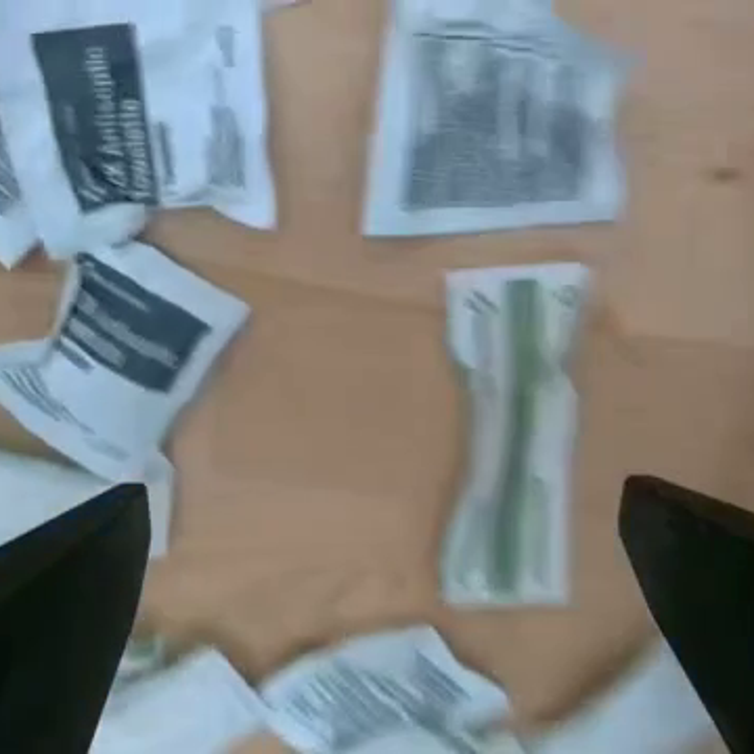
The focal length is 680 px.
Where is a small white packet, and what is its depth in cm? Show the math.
Location: (384, 683)
Endpoints: (268, 707), (477, 672)
Size in pixels = √((477 − 268)² + (707 − 672)²) = 212 px
Actual size ≈ 5.8 cm
Depth = focal length × actual size ÷ size in pixels = 680 × 5.8 ÷ 212 = 18.6 cm
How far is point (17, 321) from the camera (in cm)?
15.6
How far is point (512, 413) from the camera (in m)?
0.159
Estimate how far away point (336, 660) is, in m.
0.180
